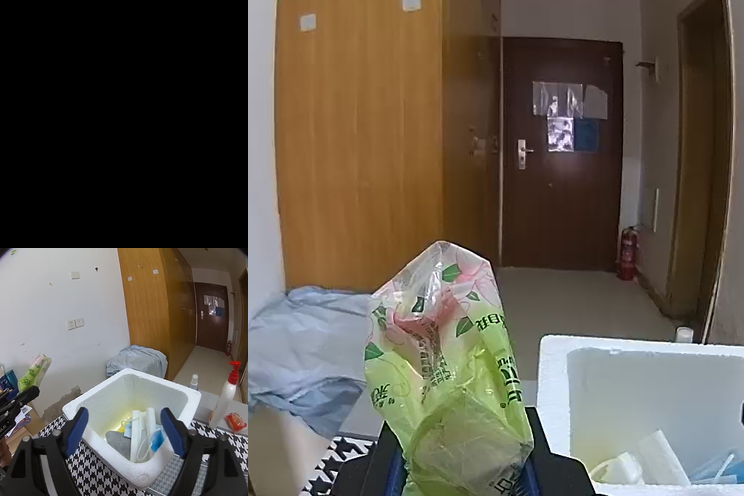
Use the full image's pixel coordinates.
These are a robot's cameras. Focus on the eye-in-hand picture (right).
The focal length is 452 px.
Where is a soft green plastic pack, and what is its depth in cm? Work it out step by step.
Pixel: (450, 380)
Edge pixels: (374, 407), (518, 380)
Size in pixels = sqrt((518 - 374)^2 + (407 - 380)^2) = 147 px
Real size: about 3.7 cm
Distance = focal length * real size / size in pixels = 452 * 3.7 / 147 = 11.4 cm
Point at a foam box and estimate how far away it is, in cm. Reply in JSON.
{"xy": [677, 352], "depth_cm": 29.1}
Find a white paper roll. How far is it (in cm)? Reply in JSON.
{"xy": [662, 460], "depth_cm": 28.6}
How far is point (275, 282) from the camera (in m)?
1.497
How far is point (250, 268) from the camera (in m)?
1.337
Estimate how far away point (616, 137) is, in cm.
350.4
